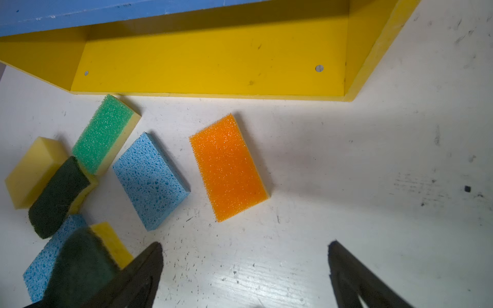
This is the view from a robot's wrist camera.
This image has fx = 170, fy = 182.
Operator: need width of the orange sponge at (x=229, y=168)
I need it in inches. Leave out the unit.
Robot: 2.8
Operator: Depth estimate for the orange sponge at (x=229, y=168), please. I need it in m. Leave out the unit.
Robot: 0.220
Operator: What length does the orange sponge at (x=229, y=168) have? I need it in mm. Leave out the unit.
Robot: 114
